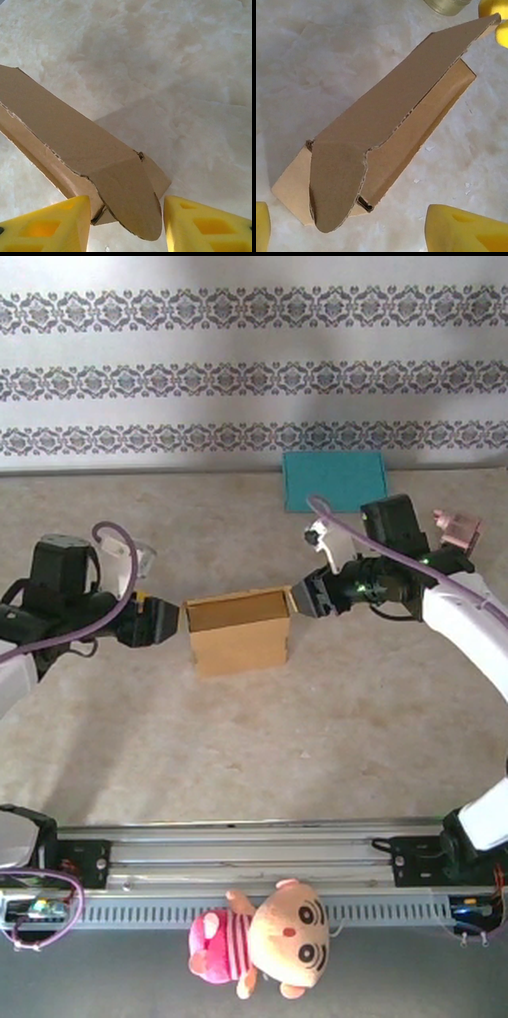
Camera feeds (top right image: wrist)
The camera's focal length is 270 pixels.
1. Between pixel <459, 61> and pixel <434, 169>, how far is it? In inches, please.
7.2 inches
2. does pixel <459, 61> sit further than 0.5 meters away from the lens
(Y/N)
N
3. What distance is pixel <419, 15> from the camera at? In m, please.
0.481 meters
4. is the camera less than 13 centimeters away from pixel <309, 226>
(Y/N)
N
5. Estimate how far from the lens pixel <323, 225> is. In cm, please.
12.7 centimeters
